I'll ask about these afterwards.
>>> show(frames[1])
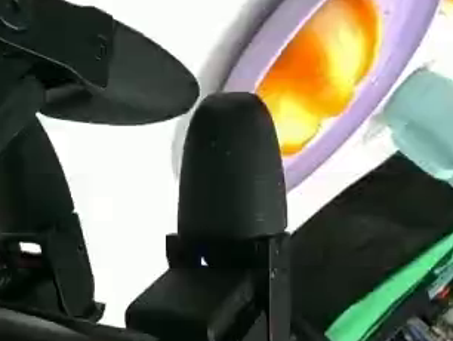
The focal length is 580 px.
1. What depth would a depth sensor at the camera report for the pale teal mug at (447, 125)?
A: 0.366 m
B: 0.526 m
B
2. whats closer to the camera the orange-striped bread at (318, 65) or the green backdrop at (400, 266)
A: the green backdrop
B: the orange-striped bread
B
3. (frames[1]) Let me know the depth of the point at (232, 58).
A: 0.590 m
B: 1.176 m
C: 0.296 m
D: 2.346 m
C
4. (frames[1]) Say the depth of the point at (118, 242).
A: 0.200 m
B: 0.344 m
B
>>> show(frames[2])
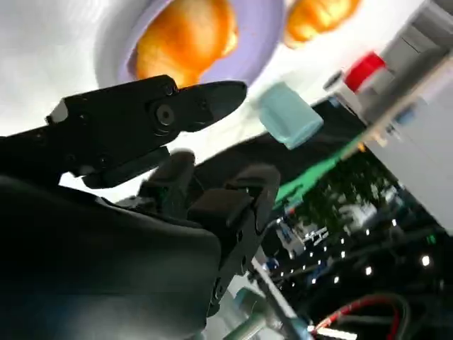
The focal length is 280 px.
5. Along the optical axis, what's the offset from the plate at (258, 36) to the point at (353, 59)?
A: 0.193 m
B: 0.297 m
B
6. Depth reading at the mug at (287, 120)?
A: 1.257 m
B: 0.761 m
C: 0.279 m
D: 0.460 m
D
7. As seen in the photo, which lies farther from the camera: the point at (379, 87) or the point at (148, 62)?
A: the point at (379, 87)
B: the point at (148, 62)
A
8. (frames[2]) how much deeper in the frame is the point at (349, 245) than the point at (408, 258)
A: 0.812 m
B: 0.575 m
B
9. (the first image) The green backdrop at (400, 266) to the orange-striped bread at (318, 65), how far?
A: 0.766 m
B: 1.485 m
A
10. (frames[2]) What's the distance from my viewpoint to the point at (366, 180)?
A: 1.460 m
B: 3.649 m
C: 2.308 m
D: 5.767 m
B
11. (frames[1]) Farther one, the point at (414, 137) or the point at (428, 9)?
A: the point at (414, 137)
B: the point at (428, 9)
A
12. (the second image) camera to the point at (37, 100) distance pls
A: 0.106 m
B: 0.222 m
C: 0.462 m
B
